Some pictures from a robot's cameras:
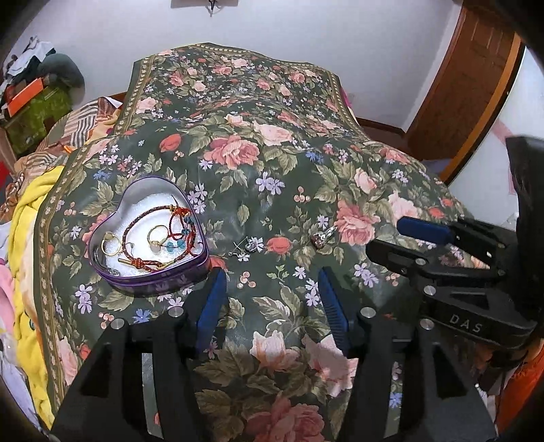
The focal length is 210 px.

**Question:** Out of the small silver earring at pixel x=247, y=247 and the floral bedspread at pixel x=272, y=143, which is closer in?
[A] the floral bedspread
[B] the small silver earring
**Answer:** [B]

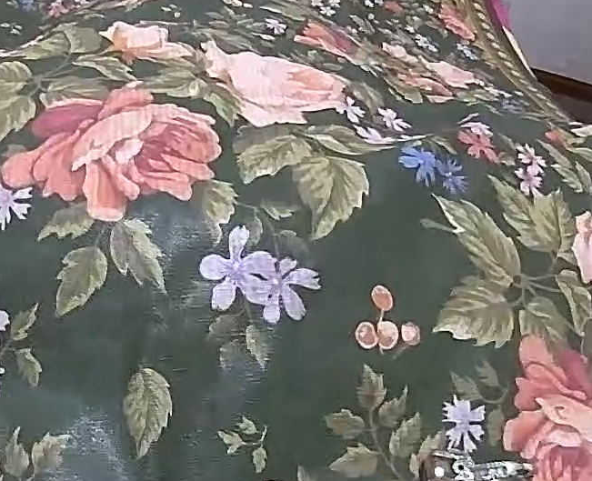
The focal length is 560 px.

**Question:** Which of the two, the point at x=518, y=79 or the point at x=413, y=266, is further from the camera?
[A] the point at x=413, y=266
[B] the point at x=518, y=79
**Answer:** [B]

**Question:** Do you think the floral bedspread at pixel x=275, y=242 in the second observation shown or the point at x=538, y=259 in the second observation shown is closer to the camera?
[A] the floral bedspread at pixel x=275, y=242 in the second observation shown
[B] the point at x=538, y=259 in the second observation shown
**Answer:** [A]

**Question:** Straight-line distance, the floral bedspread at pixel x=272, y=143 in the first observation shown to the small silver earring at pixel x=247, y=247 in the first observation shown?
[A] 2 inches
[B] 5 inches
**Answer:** [B]

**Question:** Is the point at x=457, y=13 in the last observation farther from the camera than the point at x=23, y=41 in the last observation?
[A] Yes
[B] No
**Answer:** [A]

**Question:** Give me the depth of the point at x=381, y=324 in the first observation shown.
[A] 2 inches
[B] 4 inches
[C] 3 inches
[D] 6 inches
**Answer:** [C]

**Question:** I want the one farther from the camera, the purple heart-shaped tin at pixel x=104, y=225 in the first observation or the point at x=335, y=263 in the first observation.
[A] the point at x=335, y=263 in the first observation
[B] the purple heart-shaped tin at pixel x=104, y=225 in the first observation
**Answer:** [A]

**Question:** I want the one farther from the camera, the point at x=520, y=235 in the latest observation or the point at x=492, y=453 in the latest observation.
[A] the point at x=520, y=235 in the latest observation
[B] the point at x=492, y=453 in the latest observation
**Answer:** [A]

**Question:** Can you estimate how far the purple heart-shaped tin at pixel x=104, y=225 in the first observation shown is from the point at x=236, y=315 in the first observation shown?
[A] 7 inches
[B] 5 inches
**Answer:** [B]

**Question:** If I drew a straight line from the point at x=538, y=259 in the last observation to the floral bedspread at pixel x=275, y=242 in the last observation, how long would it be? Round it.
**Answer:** 3 inches

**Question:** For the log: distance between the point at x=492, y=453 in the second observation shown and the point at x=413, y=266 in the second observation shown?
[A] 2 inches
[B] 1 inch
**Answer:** [A]

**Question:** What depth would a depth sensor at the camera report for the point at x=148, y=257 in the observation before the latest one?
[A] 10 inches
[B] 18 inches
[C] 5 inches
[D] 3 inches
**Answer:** [C]

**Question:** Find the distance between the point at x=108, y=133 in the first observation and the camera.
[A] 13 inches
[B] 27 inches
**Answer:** [A]

